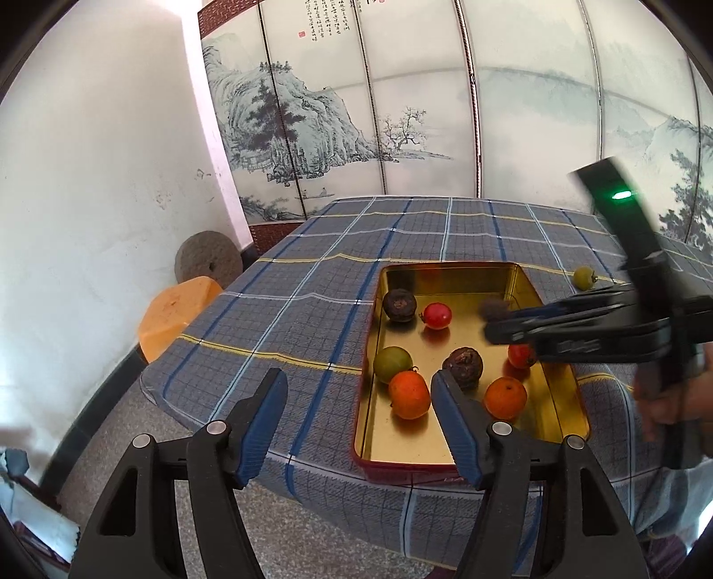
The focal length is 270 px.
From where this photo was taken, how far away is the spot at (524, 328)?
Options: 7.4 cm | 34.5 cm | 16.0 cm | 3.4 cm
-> 16.0 cm
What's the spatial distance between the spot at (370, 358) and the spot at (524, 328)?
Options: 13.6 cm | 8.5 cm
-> 13.6 cm
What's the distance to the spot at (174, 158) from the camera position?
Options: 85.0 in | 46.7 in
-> 46.7 in
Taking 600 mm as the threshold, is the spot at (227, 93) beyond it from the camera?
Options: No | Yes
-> Yes
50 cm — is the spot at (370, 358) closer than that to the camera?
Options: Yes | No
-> Yes
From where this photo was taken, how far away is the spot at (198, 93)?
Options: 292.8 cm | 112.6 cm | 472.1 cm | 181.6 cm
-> 112.6 cm
